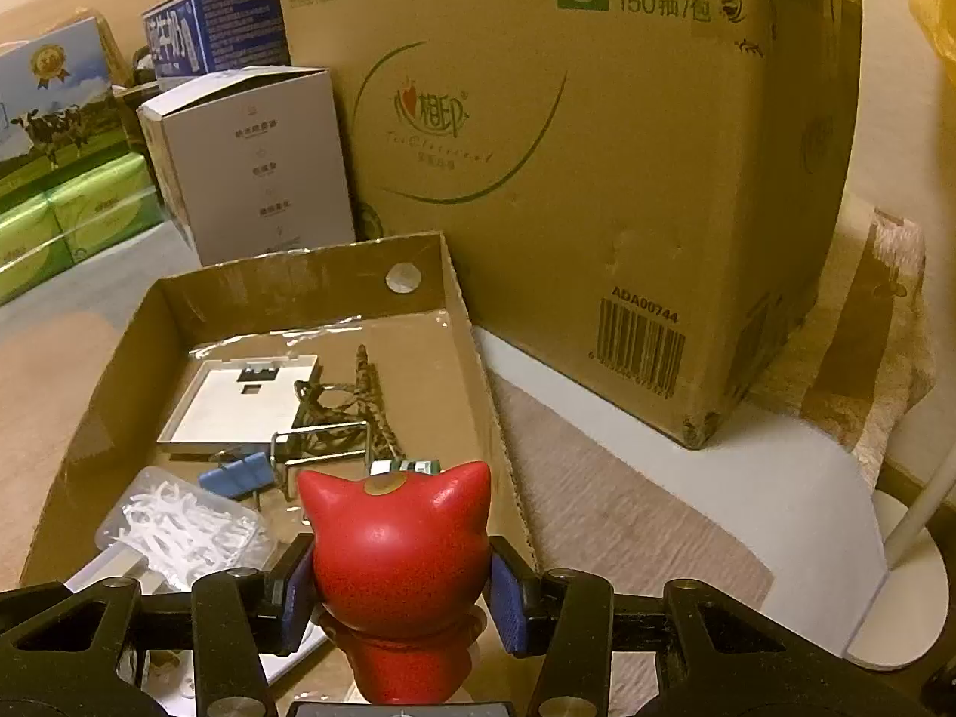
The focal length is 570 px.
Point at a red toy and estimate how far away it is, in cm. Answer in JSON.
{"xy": [400, 543], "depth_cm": 11.2}
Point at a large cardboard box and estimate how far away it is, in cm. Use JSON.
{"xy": [610, 90], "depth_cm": 21.2}
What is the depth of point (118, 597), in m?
0.082
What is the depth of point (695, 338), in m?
0.250
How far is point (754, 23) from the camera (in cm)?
14.3
